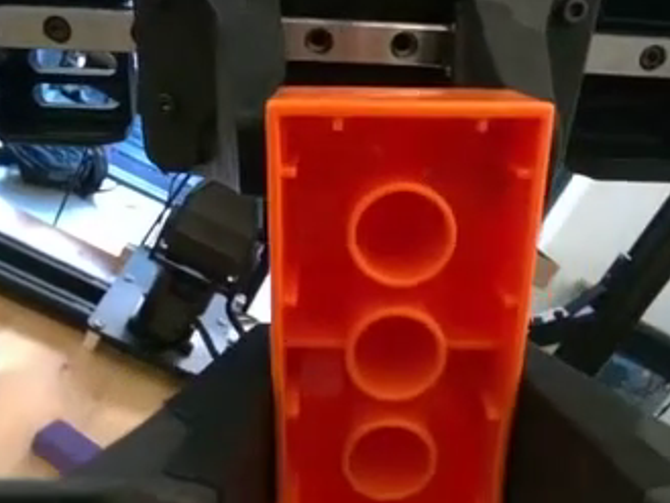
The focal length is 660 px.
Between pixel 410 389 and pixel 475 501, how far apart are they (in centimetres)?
2.0

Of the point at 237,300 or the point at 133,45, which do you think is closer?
the point at 133,45

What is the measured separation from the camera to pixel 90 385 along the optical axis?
53.3 centimetres

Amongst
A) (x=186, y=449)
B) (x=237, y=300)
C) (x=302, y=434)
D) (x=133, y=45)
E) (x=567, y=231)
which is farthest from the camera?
(x=567, y=231)

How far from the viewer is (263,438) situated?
3.08 inches

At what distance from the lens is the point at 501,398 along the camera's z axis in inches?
3.37

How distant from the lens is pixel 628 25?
179 millimetres

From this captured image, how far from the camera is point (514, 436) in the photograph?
0.086 m

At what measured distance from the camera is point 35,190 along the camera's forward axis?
2.685 meters

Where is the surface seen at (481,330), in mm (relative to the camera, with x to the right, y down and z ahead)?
(18, 10, 83)

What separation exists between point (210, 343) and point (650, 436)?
22.38 inches

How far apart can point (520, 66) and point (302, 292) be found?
0.248ft

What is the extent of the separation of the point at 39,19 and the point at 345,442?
0.147 meters

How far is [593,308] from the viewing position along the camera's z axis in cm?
61.2

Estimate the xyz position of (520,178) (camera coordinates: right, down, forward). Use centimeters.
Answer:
(2.2, -0.9, 7.7)

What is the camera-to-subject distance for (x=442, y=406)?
0.086 meters

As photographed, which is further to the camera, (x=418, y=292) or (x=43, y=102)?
(x=43, y=102)

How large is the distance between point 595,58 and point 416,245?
0.129 meters

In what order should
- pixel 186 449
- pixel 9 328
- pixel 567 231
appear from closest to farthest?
pixel 186 449
pixel 9 328
pixel 567 231

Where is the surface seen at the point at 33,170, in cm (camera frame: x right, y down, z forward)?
(-127.2, -34.4, 274.6)

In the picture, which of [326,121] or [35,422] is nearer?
[326,121]

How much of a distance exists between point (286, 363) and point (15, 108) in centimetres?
13.8

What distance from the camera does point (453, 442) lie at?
8.7 cm
